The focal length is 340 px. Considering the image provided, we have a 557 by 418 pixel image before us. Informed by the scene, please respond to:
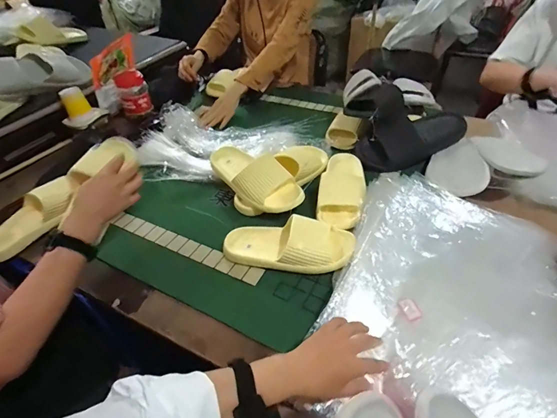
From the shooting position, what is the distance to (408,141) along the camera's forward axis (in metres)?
0.815

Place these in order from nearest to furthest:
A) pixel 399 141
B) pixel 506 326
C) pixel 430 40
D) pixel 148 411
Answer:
pixel 148 411, pixel 506 326, pixel 399 141, pixel 430 40

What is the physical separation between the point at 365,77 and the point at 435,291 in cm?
55.8

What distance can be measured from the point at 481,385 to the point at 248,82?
3.065 ft

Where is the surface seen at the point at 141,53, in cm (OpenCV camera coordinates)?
(-43.3, -49.0, 107.6)

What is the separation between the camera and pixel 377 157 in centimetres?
81.5

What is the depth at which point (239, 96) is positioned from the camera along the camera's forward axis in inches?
41.52

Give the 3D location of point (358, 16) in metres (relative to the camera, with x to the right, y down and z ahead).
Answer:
(0.480, -1.160, 2.051)

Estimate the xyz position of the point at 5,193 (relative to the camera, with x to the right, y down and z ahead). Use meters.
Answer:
(-0.731, -0.042, 0.911)

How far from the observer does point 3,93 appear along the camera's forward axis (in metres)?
0.876

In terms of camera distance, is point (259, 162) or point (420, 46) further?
point (420, 46)

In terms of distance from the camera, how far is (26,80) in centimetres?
95.6

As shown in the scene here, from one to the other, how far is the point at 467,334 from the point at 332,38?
6.897 feet

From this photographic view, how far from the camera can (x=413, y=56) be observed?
6.420ft

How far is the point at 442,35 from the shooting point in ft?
5.996

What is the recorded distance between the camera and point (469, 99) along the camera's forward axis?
2.036 metres

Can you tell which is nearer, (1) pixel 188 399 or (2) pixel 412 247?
(1) pixel 188 399

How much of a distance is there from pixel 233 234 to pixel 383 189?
0.300 m

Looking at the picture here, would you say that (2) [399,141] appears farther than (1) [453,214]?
Yes

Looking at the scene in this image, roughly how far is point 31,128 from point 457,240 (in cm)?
102.3

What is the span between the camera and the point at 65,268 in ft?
1.656

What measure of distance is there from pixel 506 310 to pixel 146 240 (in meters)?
0.636

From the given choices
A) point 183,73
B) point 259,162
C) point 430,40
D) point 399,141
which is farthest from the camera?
point 430,40
